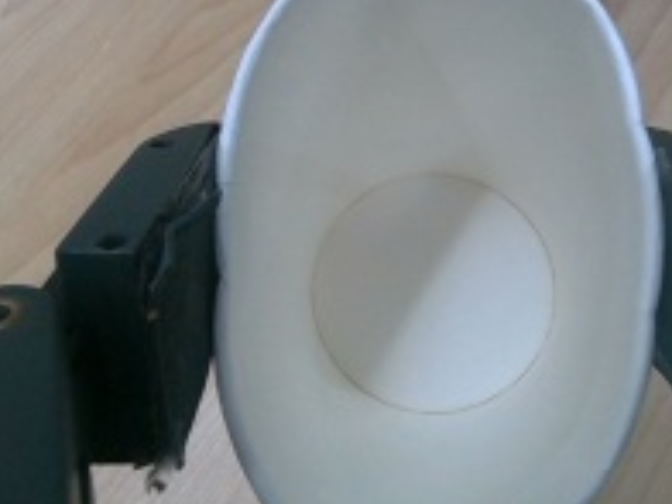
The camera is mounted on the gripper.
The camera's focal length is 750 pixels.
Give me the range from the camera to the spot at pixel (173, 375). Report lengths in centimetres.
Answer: That's 8.5 cm.
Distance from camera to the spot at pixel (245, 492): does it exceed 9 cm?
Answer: yes
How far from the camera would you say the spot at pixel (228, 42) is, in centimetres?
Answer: That's 21.3 cm.
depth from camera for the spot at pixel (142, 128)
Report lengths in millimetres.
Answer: Around 211 mm.
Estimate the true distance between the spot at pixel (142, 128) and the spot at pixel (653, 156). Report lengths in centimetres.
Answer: Looks like 15.1 cm.
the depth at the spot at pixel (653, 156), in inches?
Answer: Estimated at 3.8 in.
